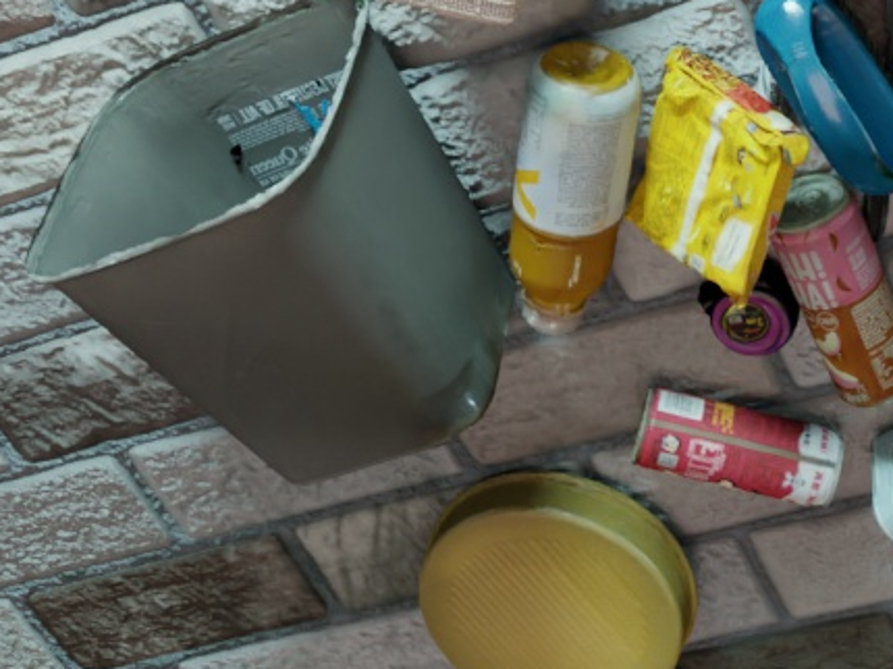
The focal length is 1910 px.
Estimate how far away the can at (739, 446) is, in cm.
125.0
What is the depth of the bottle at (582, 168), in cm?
114.2
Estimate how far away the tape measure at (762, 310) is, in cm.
119.5
